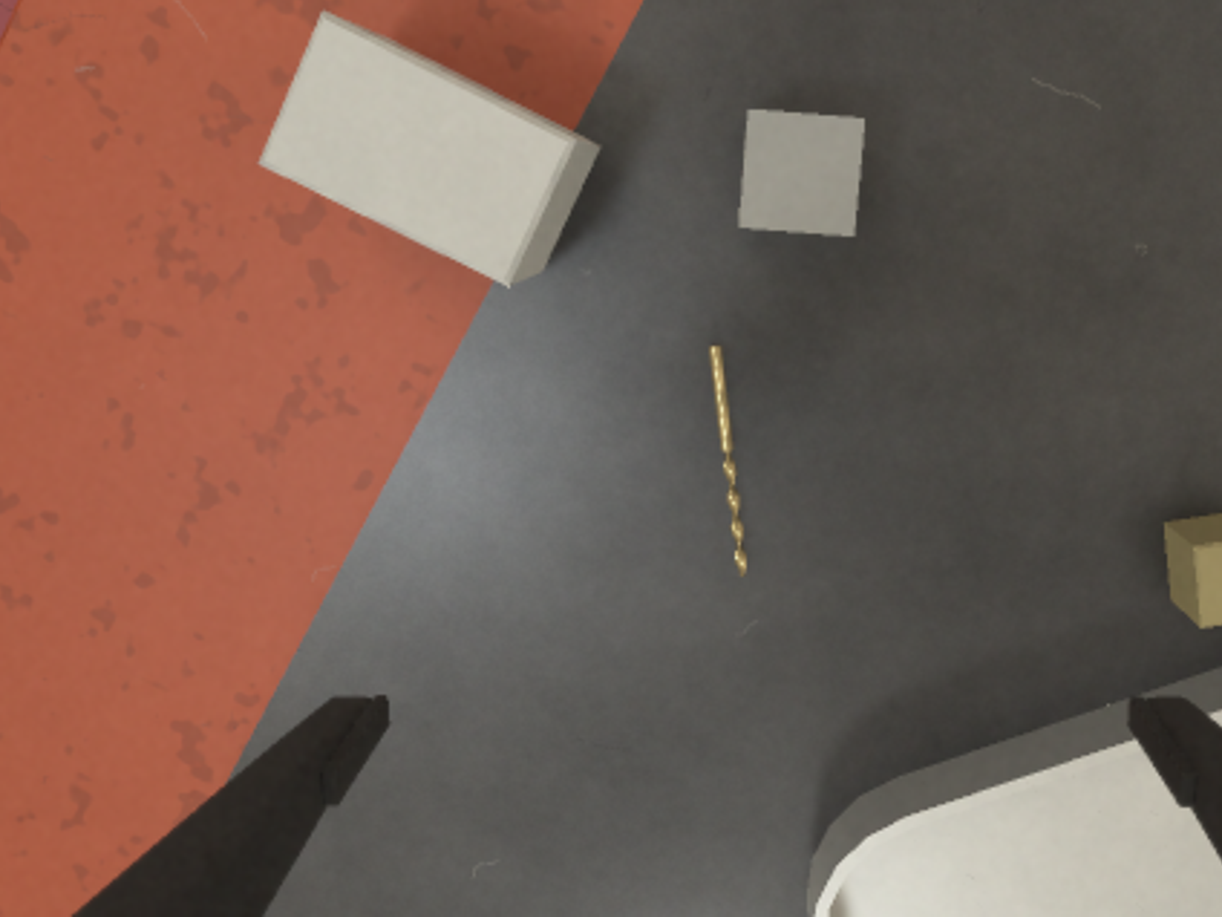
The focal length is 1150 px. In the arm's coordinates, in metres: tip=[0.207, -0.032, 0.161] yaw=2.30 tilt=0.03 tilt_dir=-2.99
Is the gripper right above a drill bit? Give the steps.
Drill bit: pixel (727, 448)
Going straight down, the gripper lands at: (748, 485)
Gap right in the image ≈ -0.005 m
Gap up in the image ≈ 0.010 m
Image right, in the arm's axes = (cos(yaw), sin(yaw)) = (cos(2.30), sin(2.30)) = (-0.666, 0.746)
Image up, in the arm's axes = (-sin(yaw), cos(yaw)) = (-0.746, -0.666)
Move = gap right × image right + gap up × image up = -0.005 × (-0.666, 0.746) + 0.010 × (-0.746, -0.666) = (-0.004, -0.010) m
Goal = tip + move = (0.207, -0.032) + (-0.004, -0.010) = (0.203, -0.042) m
Length of the move = √((-0.004)² + (-0.010)²) = 0.011 m
Lined up (within 0.02 m)? 0.011 < 0.02, so yes
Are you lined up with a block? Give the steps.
Block: pixel (802, 171)
Going straight down, the gripper lands at: (748, 485)
Gap right in the image ≈ 0.012 m
Gap up in the image ≈ 0.075 m
Image right, in the arm's axes = (cos(yaw), sin(yaw)) = (cos(2.30), sin(2.30)) = (-0.666, 0.746)
Image up, in the arm's axes = (-sin(yaw), cos(yaw)) = (-0.746, -0.666)
Move = gap right × image right + gap up × image up = 0.012 × (-0.666, 0.746) + 0.075 × (-0.746, -0.666) = (-0.064, -0.041) m
Goal = tip + move = (0.207, -0.032) + (-0.064, -0.041) = (0.143, -0.073) m
Length of the move = √((-0.064)² + (-0.041)²) = 0.076 m
Lined up (within 0.02 m)? 0.076 ≥ 0.02, so no
